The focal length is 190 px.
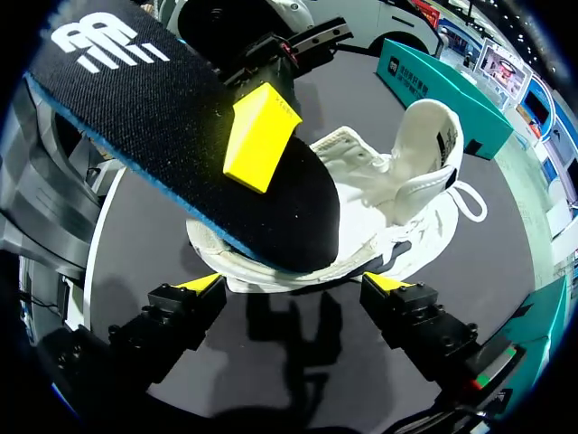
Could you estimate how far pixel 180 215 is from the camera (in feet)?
0.728

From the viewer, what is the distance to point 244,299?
0.176 meters

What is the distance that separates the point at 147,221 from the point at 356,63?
75.2cm

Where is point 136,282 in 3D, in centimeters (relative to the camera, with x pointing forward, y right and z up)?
(17.3, -20.4, -9.7)

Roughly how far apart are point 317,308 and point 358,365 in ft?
0.271

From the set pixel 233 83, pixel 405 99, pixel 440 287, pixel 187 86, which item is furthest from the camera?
pixel 405 99

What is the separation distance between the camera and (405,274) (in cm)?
15.7

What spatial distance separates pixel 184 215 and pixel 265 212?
0.194 m

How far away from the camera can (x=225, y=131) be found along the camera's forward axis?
6.6 centimetres

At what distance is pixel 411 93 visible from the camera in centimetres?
33.2

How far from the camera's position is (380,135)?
305 millimetres

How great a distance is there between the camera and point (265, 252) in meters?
0.075

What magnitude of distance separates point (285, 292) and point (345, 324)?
2.79 inches

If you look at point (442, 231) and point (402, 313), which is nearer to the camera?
point (402, 313)

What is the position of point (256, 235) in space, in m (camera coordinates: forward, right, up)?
(0.072, -0.014, -0.010)

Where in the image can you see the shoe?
[396,199]

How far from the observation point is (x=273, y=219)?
0.265 ft

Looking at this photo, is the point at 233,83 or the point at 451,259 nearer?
the point at 233,83
